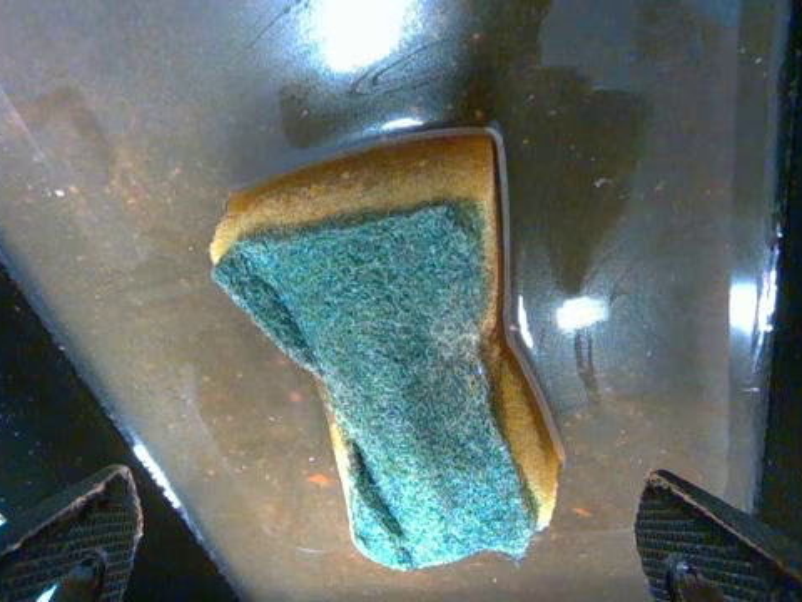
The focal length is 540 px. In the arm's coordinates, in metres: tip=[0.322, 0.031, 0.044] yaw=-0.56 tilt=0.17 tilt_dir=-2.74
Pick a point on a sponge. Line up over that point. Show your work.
Sponge: pixel (398, 350)
Where the gripper would land: (392, 427)
Error right in the picture ≈ 0.001 m
Error up in the picture ≈ 0.019 m
Picture right, in the arm's axes = (cos(yaw), sin(yaw)) = (cos(-0.56), sin(-0.56)) = (0.847, -0.531)
Picture up, in the arm's axes = (-sin(yaw), cos(yaw)) = (0.531, 0.847)
Move = error right × picture right + error up × picture up = 0.001 × (0.847, -0.531) + 0.019 × (0.531, 0.847) = (0.011, 0.016) m
Target = tip + move = (0.322, 0.031) + (0.011, 0.016) = (0.333, 0.047) m
Distance to move = √(0.011² + 0.016²) = 0.019 m
Lined up already (within 0.02 m)? 0.019 < 0.02, so yes
